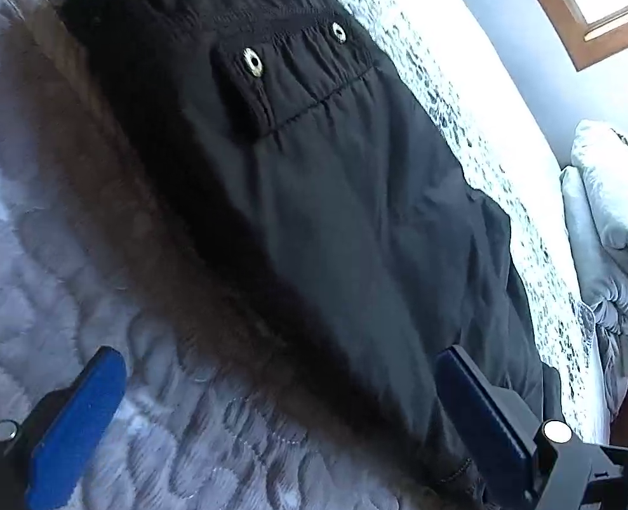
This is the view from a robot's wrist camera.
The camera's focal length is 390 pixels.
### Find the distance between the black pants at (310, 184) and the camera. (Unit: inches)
6.1 inches.

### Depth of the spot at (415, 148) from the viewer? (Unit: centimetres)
24.0 centimetres.

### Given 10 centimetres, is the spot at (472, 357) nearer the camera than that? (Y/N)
N.

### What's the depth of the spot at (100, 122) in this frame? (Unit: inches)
5.5 inches.

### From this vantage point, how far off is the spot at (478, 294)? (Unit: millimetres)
247 millimetres.

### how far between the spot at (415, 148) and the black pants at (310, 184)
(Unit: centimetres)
11.5 centimetres.

